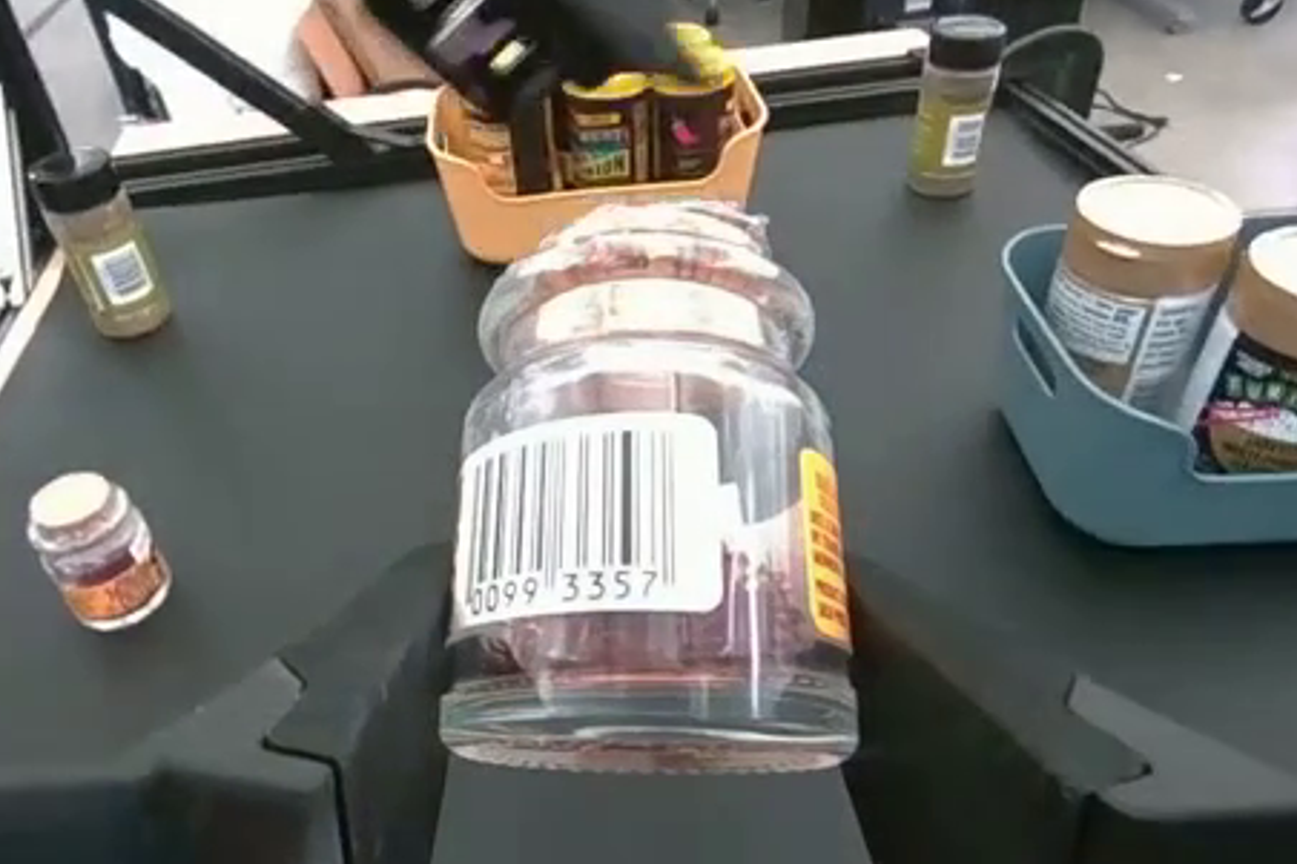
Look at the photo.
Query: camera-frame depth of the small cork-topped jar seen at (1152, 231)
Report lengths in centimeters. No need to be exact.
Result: 36cm.
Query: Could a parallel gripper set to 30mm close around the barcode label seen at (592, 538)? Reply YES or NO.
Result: YES.
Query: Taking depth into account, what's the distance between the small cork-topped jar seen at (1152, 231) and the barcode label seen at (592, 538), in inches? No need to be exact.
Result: 14in.
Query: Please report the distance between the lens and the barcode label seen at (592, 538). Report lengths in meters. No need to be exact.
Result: 0.08m.
